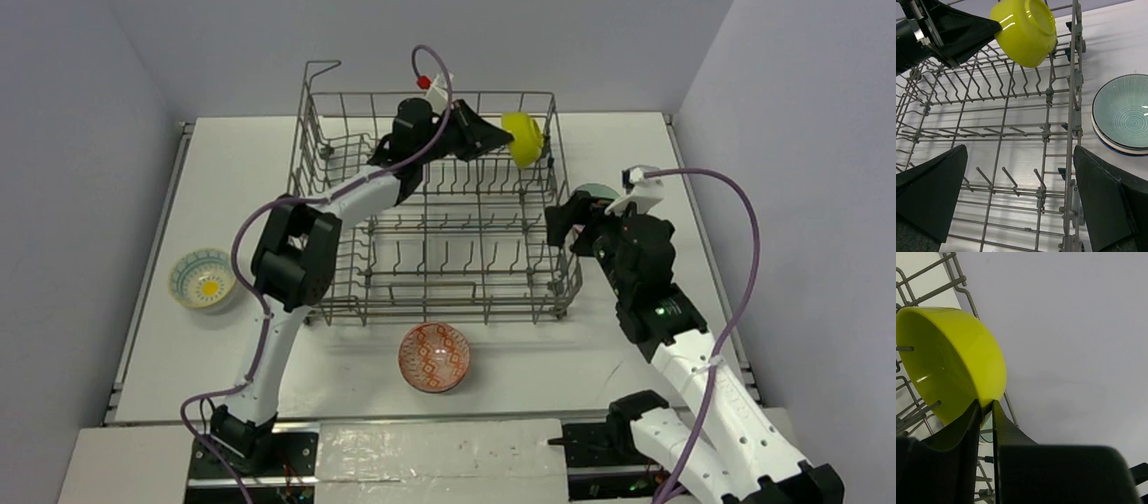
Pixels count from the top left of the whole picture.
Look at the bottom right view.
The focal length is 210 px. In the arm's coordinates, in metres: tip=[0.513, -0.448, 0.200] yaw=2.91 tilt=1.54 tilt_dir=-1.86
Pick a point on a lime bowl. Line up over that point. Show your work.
Lime bowl: at (950, 362)
Where the gripper would land: (986, 403)
Error right in the image ≈ 0.003 m
Error up in the image ≈ 0.059 m
Image right, in the arm's axes = (cos(yaw), sin(yaw)) = (cos(2.91), sin(2.91)) = (-0.973, 0.230)
Image up, in the arm's axes = (-sin(yaw), cos(yaw)) = (-0.230, -0.973)
Move = error right · image right + error up · image up = 0.003 · (-0.973, 0.230) + 0.059 · (-0.230, -0.973) = (-0.016, -0.057) m
New position = tip + move = (0.513, -0.448) + (-0.016, -0.057) = (0.497, -0.505) m
Length of the move = √((-0.016)² + (-0.057)²) = 0.059 m
Lined up to begin with (within 0.02 m)? 0.059 ≥ 0.02, so no
